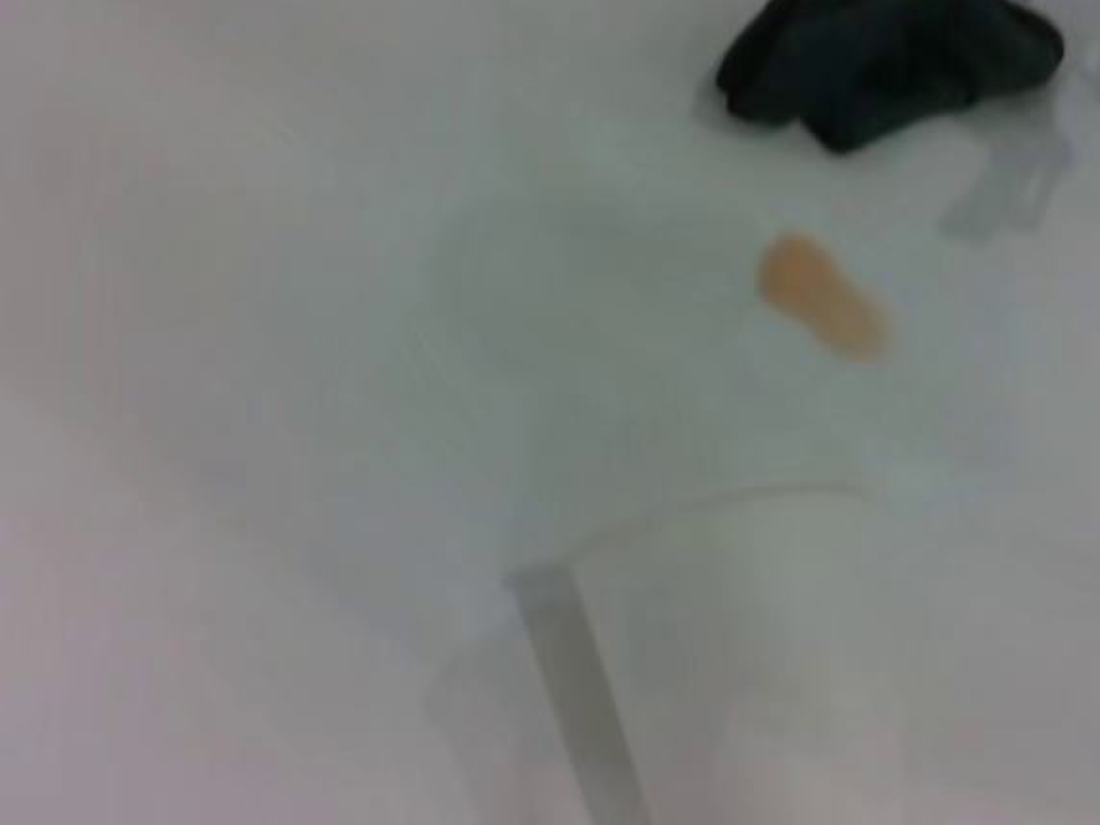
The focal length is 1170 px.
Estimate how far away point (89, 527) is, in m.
0.283
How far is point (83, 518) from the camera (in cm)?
28.4
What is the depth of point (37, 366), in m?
0.302
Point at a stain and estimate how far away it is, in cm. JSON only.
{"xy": [822, 295], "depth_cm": 37.1}
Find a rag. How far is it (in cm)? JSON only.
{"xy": [887, 54], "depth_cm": 40.3}
